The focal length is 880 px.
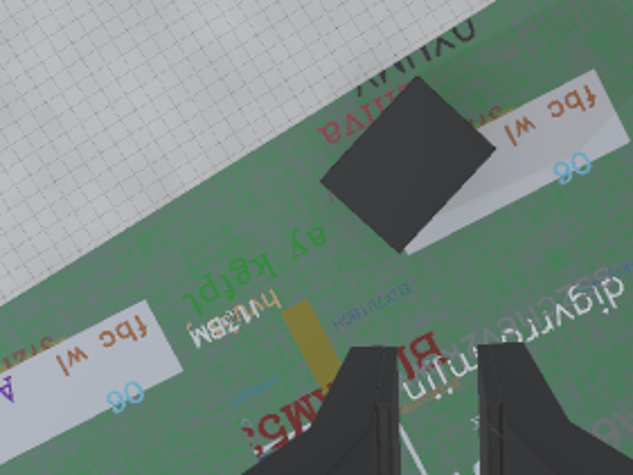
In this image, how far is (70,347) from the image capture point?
46.6cm

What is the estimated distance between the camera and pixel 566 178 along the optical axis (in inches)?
16.76

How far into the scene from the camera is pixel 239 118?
1.430 feet

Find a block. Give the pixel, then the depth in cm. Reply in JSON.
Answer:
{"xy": [408, 165], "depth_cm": 37.8}

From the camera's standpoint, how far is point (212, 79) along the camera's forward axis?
1.423ft

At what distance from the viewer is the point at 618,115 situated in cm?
41.7
